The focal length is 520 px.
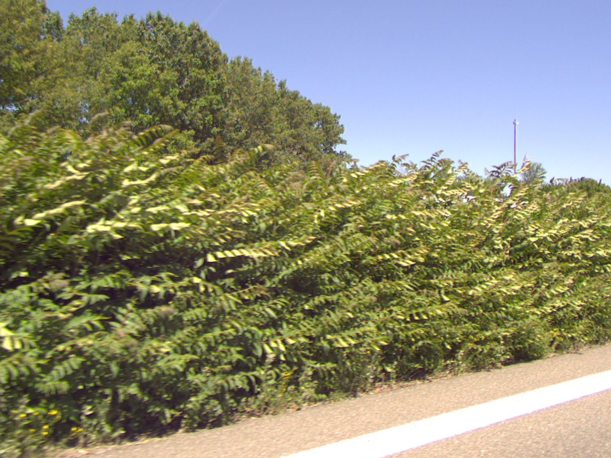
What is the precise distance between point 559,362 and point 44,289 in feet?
18.4

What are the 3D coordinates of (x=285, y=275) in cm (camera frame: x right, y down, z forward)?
(-21, 43, 498)

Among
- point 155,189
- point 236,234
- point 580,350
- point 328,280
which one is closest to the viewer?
point 236,234

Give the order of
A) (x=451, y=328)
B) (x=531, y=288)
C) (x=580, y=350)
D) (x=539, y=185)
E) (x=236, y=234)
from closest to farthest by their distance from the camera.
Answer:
(x=236, y=234) → (x=451, y=328) → (x=580, y=350) → (x=531, y=288) → (x=539, y=185)

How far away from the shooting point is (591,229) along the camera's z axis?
825 centimetres

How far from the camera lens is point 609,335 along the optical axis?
8.03m

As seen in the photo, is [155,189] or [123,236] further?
[155,189]

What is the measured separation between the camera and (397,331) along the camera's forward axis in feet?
17.5

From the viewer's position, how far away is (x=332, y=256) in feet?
16.1

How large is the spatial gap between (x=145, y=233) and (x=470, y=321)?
3.72 meters

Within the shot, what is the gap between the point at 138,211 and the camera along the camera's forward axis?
13.9 ft

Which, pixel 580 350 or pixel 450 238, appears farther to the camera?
pixel 580 350

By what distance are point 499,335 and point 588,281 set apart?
2438mm

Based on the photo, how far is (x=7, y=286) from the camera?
3.52 metres

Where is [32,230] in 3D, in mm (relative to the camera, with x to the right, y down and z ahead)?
(-1880, 11, 3339)

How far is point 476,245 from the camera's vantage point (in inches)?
270

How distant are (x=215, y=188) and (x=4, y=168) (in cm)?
182

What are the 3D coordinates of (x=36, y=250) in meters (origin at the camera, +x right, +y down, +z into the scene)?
(-2.11, 0.16, 3.81)

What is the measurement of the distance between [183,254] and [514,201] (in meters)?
5.27

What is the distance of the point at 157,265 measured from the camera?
4220mm

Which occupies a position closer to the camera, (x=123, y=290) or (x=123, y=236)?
(x=123, y=236)

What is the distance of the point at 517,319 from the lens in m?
6.45

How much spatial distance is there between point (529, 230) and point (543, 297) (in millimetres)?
1229
